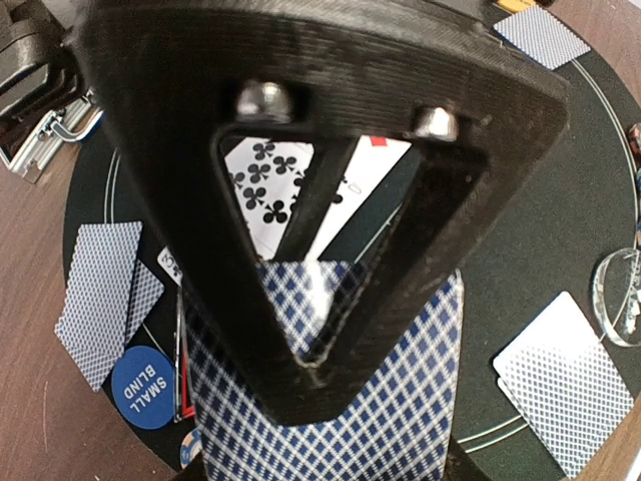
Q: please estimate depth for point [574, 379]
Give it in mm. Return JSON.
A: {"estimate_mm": 143}
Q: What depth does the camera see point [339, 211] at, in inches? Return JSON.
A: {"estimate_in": 7.1}
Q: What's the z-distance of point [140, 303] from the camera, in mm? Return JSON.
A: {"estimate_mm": 176}
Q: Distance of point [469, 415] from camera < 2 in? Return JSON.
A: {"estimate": false}
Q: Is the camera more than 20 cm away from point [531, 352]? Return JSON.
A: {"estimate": false}
